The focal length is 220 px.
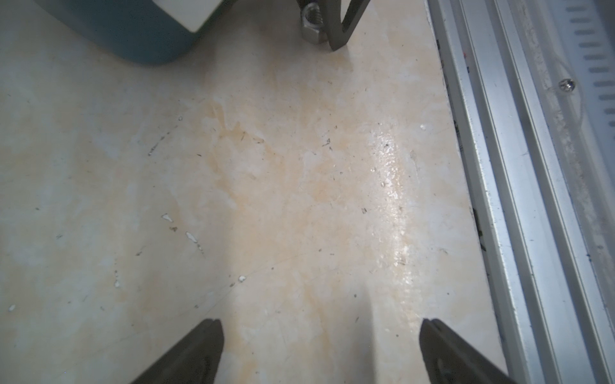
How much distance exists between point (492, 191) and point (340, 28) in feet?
0.49

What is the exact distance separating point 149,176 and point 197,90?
0.07 m

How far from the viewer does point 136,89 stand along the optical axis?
0.526ft

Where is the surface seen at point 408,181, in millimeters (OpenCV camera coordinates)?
(65, -14, 149)

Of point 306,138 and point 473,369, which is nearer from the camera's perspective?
point 473,369

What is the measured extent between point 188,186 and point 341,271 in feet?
0.38

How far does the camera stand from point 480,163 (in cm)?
15.2

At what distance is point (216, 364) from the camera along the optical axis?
88 mm

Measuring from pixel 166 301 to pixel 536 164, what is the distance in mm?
260

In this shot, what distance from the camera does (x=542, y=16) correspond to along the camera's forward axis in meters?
0.18

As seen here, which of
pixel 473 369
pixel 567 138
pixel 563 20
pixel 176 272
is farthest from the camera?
pixel 563 20

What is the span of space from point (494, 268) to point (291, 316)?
131 mm

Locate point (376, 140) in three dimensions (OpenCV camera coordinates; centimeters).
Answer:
(4.5, -4.2, 15.5)

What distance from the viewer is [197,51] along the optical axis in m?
0.17

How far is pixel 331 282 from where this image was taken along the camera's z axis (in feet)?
0.44

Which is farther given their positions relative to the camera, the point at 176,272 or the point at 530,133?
the point at 530,133

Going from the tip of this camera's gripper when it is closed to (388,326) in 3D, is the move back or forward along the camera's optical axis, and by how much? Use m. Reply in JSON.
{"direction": "forward", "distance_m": 0.033}

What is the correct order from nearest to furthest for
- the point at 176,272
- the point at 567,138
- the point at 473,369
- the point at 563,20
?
the point at 473,369 → the point at 176,272 → the point at 567,138 → the point at 563,20

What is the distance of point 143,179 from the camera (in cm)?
14.7

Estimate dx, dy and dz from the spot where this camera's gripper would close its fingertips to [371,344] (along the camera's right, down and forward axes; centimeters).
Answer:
(3.3, 2.7, 3.1)

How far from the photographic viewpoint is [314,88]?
0.16m

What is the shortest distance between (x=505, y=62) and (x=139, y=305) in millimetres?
304

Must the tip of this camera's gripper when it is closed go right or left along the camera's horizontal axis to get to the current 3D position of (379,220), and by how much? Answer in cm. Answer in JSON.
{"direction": "right", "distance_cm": 4.2}

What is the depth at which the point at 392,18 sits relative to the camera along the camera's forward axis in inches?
7.00

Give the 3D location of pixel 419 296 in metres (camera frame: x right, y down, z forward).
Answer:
(0.064, 0.053, 0.133)

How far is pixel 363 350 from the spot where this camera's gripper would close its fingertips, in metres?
0.05
